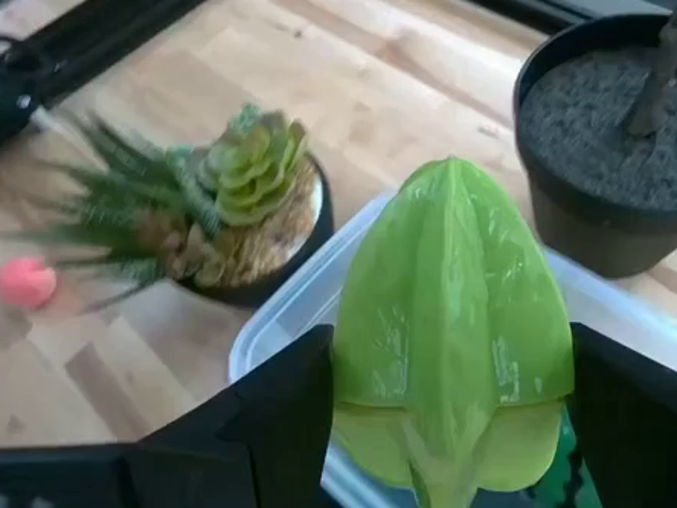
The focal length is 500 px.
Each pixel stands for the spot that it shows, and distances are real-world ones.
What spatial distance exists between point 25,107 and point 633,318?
1.528ft

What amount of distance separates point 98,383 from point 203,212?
14.4cm

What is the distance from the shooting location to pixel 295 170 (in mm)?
271

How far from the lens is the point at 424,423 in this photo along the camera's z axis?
0.286 ft

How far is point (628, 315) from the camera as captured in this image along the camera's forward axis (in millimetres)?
176

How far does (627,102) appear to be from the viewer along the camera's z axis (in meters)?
0.225

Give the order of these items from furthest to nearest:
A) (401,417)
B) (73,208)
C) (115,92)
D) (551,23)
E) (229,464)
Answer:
(115,92) > (551,23) > (73,208) > (401,417) > (229,464)

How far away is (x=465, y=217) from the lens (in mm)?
87

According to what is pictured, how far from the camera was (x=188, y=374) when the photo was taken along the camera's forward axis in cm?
30.5

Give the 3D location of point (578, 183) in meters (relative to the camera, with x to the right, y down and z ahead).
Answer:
(0.108, -0.032, 0.210)

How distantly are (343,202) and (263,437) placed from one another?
0.923 ft

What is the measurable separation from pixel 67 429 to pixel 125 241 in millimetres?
137

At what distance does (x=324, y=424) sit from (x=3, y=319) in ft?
1.127

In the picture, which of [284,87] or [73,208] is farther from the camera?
[284,87]

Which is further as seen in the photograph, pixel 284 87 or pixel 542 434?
pixel 284 87

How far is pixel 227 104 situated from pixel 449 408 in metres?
0.380

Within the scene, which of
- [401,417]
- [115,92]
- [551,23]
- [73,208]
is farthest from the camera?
[115,92]

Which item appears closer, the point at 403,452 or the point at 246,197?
the point at 403,452

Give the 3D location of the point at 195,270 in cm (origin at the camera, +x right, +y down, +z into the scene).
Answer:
(-6.8, 0.8, 25.2)

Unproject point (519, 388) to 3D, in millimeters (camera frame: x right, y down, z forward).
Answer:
(34, 25, 87)

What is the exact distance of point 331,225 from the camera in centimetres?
28.4

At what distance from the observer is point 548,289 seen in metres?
0.087

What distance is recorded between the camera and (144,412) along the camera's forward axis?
29.9cm
